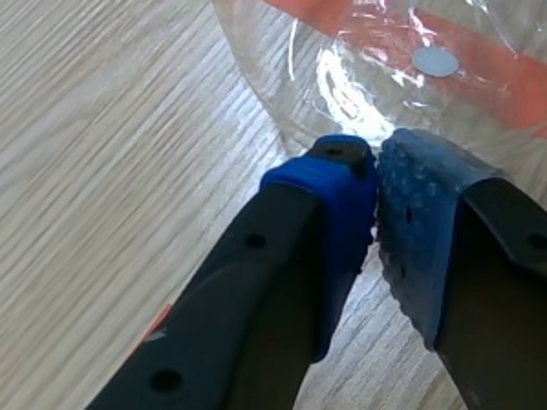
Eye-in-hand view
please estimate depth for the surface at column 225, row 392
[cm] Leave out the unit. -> 6.9
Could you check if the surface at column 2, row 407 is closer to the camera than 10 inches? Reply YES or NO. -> YES
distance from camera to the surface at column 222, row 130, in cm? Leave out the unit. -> 19.3
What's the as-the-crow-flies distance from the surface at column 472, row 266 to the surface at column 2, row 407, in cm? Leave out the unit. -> 12.4
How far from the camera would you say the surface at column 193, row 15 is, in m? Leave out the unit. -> 0.216
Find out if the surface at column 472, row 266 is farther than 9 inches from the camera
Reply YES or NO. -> NO
